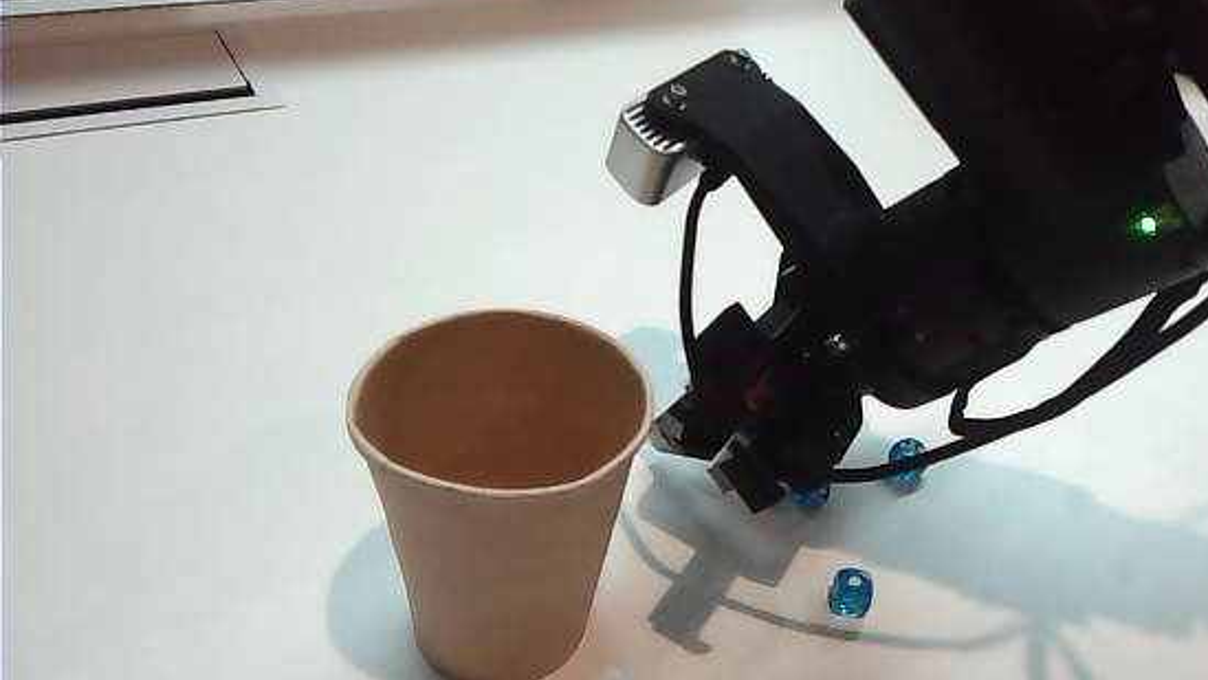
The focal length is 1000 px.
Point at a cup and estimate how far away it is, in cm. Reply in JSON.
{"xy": [496, 423], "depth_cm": 30.3}
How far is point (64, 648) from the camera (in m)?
0.285
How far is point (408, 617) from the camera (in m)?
0.309
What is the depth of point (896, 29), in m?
0.234
